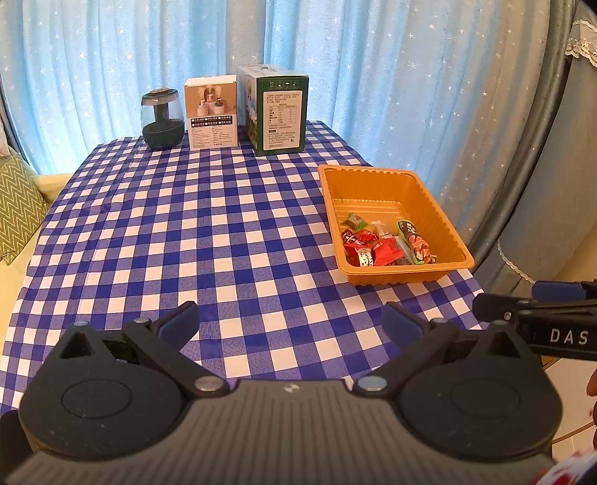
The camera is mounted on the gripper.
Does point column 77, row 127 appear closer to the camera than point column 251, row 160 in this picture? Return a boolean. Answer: False
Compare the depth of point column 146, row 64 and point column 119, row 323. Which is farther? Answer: point column 146, row 64
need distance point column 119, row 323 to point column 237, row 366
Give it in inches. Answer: 6.9
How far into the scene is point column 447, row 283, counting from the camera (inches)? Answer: 15.6
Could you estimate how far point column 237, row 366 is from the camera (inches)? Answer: 11.6
